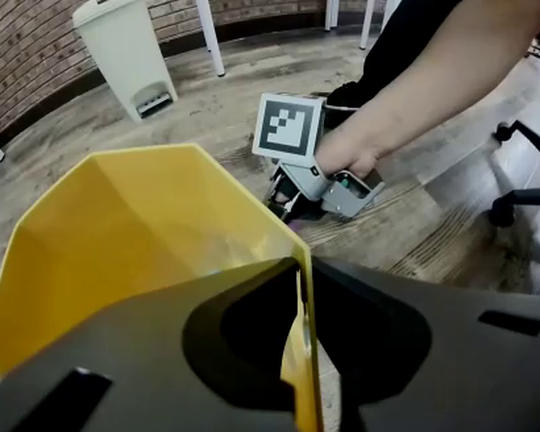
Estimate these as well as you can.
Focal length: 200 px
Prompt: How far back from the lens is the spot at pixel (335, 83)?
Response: 573 mm

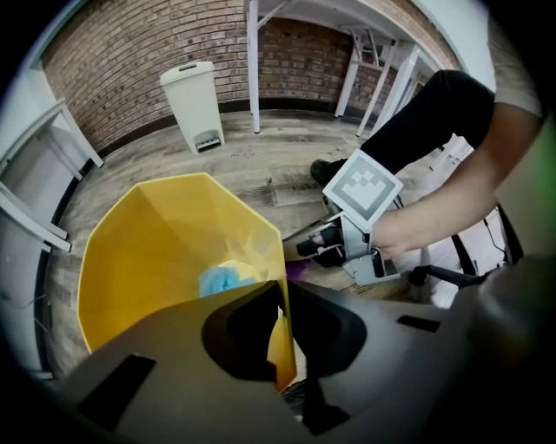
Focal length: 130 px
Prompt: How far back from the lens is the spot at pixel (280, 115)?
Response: 836 mm

